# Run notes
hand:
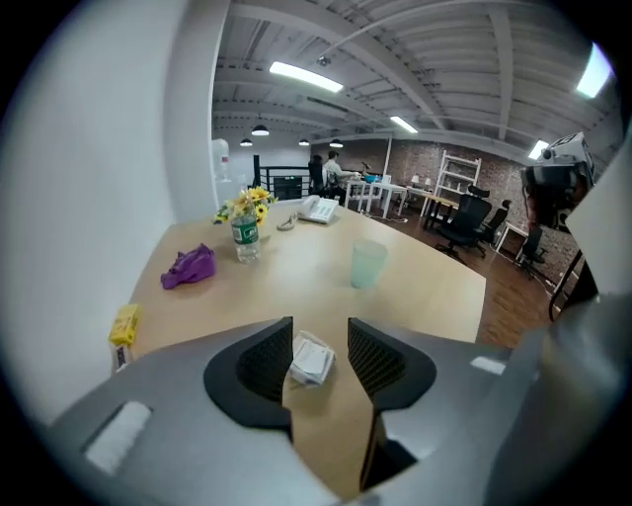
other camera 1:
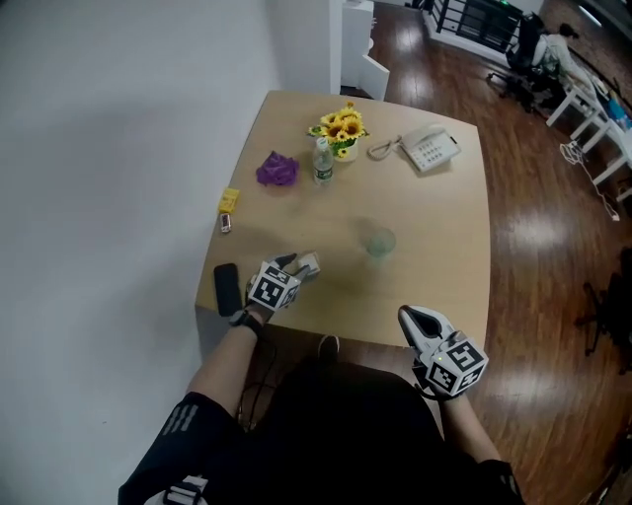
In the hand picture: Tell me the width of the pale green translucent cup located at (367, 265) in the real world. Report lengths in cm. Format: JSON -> {"estimate_cm": 6.7}
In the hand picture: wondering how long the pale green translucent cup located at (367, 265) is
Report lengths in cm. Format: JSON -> {"estimate_cm": 10.8}
